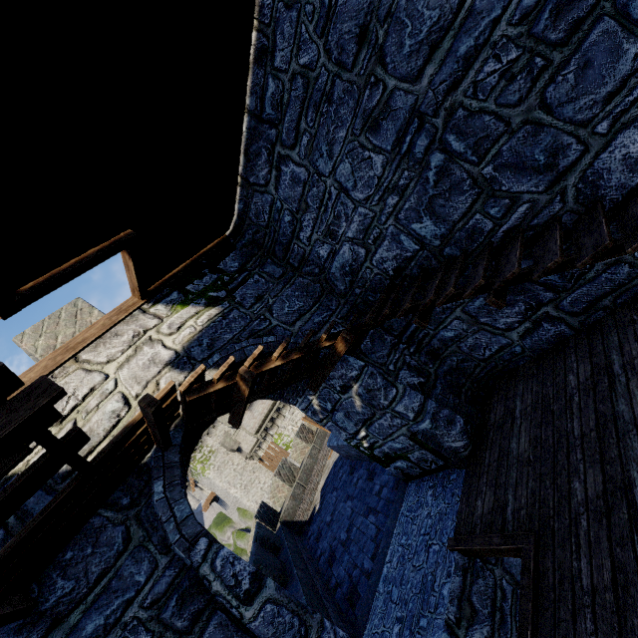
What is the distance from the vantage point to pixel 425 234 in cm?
482

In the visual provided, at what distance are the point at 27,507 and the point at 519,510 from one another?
5492 mm

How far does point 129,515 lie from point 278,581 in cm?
491

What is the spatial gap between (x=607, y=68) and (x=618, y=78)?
140mm

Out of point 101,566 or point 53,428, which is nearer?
point 101,566

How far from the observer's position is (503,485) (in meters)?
4.23

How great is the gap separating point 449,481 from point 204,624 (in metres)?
4.06

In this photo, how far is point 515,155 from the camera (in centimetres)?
370

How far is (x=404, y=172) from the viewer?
4391 mm

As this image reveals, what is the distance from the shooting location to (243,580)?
3.35 m

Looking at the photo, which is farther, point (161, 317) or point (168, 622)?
point (161, 317)

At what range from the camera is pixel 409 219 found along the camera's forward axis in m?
4.78

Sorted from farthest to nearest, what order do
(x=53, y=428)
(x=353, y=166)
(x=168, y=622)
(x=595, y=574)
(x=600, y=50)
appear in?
(x=353, y=166) > (x=53, y=428) > (x=168, y=622) > (x=600, y=50) > (x=595, y=574)

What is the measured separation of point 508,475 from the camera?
14.0ft

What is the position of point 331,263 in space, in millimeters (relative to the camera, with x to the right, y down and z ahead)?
(236, -1046, 6031)

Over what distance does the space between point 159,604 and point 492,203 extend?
234 inches

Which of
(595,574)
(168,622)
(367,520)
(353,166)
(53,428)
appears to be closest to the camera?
(595,574)

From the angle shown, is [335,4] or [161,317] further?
[161,317]

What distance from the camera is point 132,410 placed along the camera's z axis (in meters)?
4.21

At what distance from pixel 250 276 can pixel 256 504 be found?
3560cm

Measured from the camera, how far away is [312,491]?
14.6 m

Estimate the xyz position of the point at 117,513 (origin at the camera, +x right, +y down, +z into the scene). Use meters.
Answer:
(-2.26, 2.18, 3.57)

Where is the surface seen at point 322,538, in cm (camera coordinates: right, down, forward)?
(11, 692, 1004)
